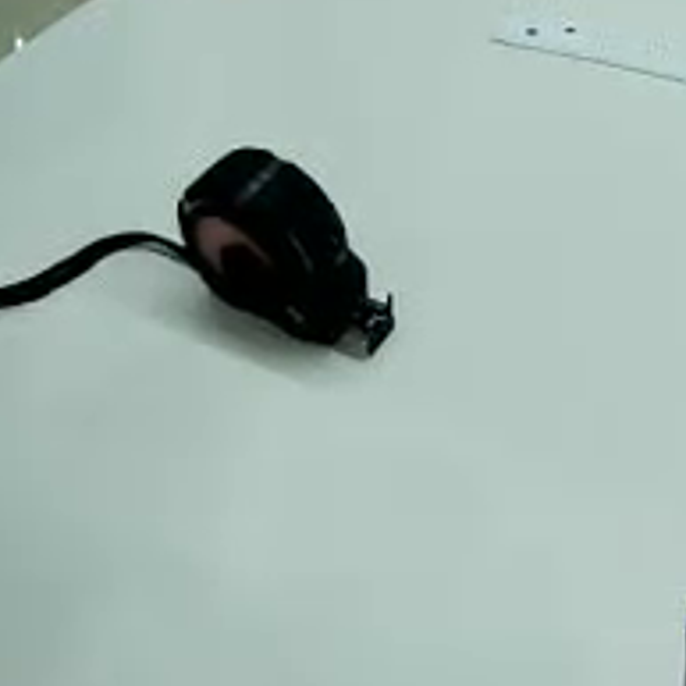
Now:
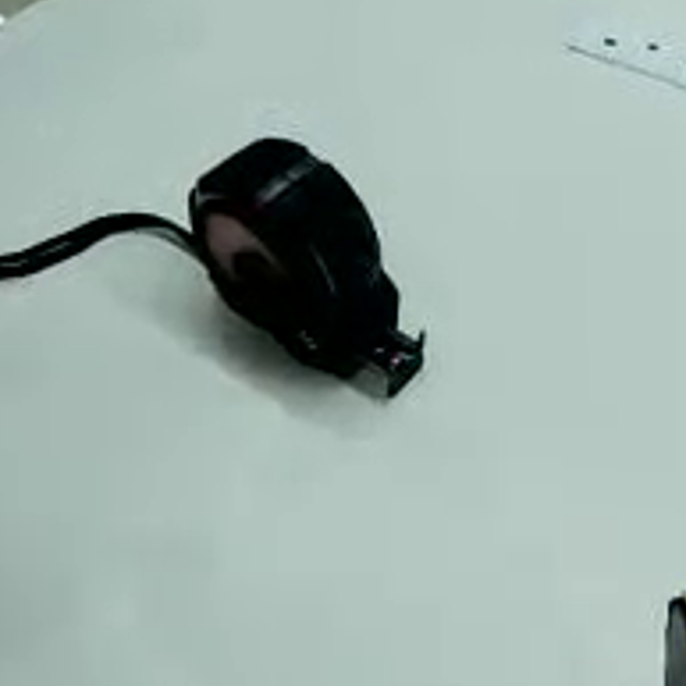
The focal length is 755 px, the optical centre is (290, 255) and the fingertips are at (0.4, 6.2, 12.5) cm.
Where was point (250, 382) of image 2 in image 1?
[249, 362]
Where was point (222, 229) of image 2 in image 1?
[210, 229]
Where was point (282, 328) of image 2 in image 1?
[271, 309]
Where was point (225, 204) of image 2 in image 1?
[211, 207]
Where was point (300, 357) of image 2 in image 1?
[290, 331]
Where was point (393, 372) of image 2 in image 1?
[370, 333]
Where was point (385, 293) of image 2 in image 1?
[354, 267]
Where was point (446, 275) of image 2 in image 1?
[418, 254]
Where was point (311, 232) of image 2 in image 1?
[287, 221]
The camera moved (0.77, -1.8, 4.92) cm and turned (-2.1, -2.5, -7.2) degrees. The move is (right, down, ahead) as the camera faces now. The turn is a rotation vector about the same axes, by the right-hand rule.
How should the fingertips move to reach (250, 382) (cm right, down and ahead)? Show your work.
In image 1: (249, 362)
Lens distortion: small
With the camera's turn undone = (249, 362) rotated by (2.1, 2.5, 7.2) degrees = (271, 330)
Disparity in y = 330 − 382 = -52 px
Pixels from centre = 330 − 255 = 75 px
Depth = (focal length × move down − pixels from centre × move ahead) / disparity = (755 × (-1.8) − 75 × 4.92) / (-52) = (-1359 − 369) / (-52) = -1728 / (-52) = 33.2 cm
Right of the camera = (x − centre x) × depth / focal length = (250 − 290) × 33.2 / 755 = -1.8 cm
Down from the camera = (y − centre y) × depth / focal length = (382 − 255) × 33.2 / 755 = 5.6 cm
From the fingertips = (right, down, depth) − fingertips = (-1.8, 5.6, 33.2) − (0.4, 6.2, 12.5) = (-2.2, -0.6, 20.7) cm
Would the fingertips close on that exact spot? no
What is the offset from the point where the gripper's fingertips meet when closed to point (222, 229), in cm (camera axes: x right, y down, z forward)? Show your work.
In image 1: (210, 229)
Lens distortion: small
With the camera's turn undone = (210, 229) rotated by (2.1, 2.5, 7.2) degrees = (249, 194)
Disparity in y = 194 − 229 = -35 px
Pixels from centre = 194 − 255 = -61 px
Depth = (focal length × move down − pixels from centre × move ahead) / disparity = (755 × (-1.8) − (-61) × 4.92) / (-35) = (-1359 − (-300.12)) / (-35) = -1058.88 / (-35) = 30.3 cm
Right of the camera = (x − centre x) × depth / focal length = (222 − 290) × 30.3 / 755 = -2.7 cm
Down from the camera = (y − centre y) × depth / focal length = (229 − 255) × 30.3 / 755 = -1.0 cm
From the fingertips = (right, down, depth) − fingertips = (-2.7, -1.0, 30.3) − (0.4, 6.2, 12.5) = (-3.1, -7.2, 17.8) cm
Would the fingertips close on that exact spot? no
